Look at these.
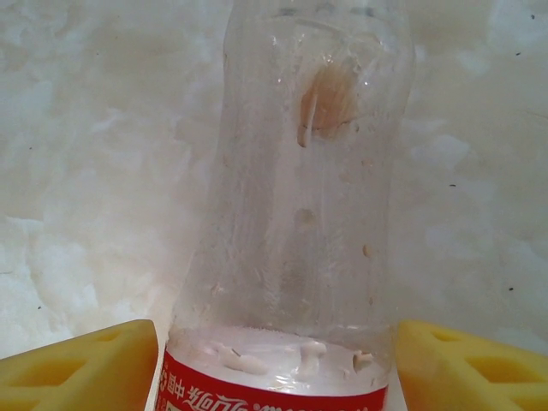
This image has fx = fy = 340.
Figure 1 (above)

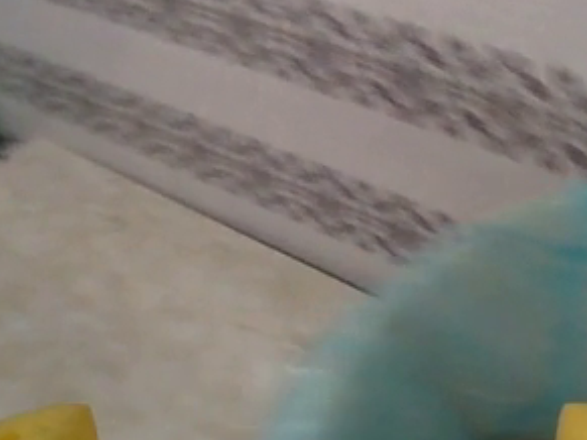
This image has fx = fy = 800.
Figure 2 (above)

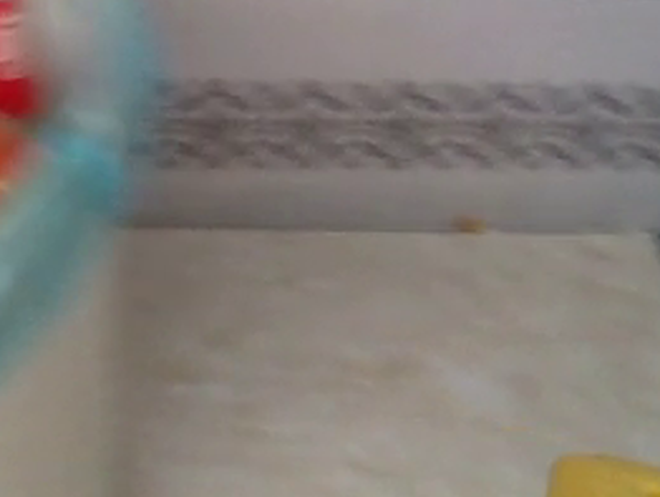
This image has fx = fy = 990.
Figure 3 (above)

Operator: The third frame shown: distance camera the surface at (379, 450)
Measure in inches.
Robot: 21.6 inches
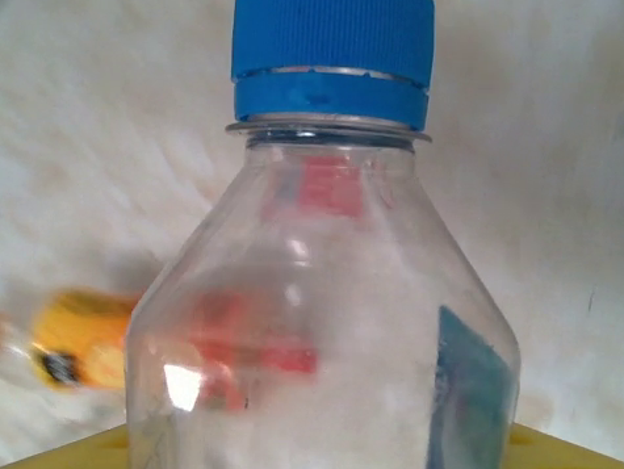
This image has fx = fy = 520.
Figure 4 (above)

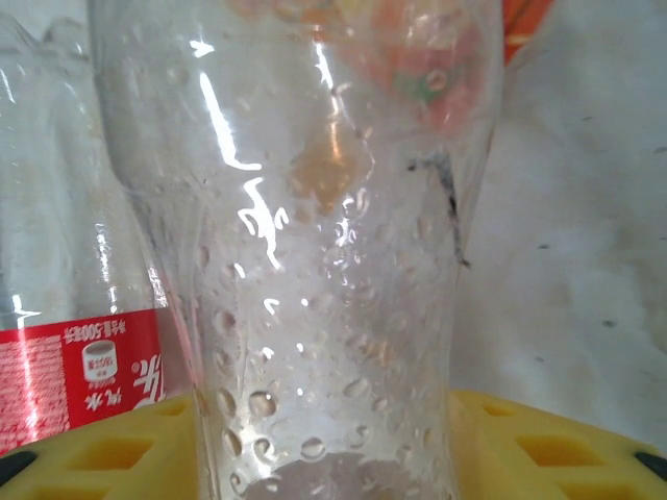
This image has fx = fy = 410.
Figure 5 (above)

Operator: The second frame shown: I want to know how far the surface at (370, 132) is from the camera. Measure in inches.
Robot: 19.7 inches
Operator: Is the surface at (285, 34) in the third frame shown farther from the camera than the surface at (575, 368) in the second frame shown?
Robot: yep
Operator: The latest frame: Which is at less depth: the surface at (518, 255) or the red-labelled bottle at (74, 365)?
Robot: the red-labelled bottle at (74, 365)
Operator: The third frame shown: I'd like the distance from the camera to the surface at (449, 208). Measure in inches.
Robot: 27.2 inches
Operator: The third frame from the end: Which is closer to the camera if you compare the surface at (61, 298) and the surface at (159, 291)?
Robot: the surface at (61, 298)
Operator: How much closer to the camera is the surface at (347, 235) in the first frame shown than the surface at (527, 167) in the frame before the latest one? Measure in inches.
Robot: 6.9 inches
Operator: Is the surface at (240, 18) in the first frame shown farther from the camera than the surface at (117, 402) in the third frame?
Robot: nope
